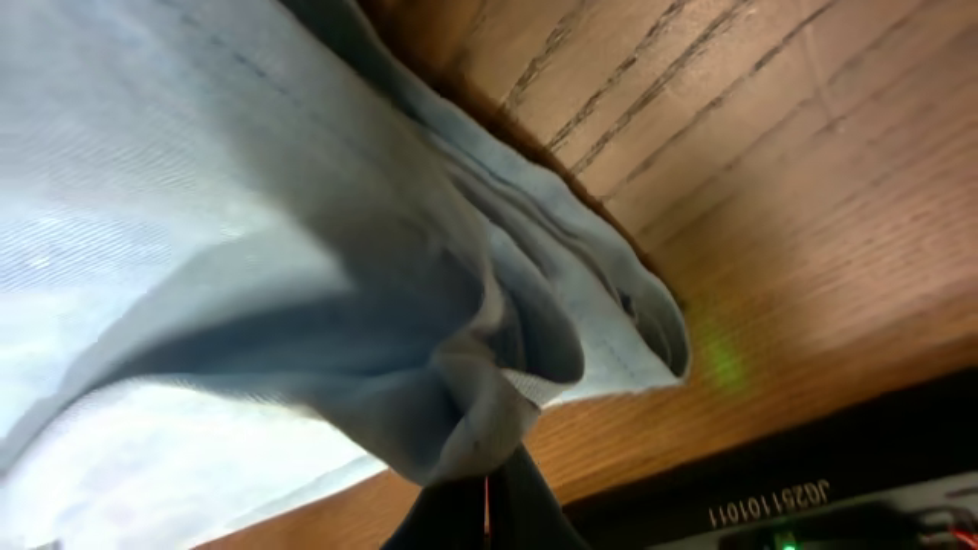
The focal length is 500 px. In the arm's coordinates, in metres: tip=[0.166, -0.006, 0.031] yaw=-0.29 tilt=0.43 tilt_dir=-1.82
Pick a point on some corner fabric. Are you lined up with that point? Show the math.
Corner fabric: pixel (314, 289)
Going straight down, the gripper lands at: (482, 356)
Gap right in the image ≈ -0.036 m
Gap up in the image ≈ 0.010 m
Image right, in the arm's axes = (cos(yaw), sin(yaw)) = (cos(-0.29), sin(-0.29)) = (0.958, -0.286)
Image up, in the arm's axes = (-sin(yaw), cos(yaw)) = (0.286, 0.958)
Move = gap right · image right + gap up · image up = -0.036 · (0.958, -0.286) + 0.010 · (0.286, 0.958) = (-0.032, 0.020) m
New position = tip + move = (0.166, -0.006) + (-0.032, 0.020) = (0.134, 0.014) m
Distance to move = √((-0.032)² + 0.020²) = 0.038 m
Lined up (within 0.02 m)? 0.038 ≥ 0.02, so no
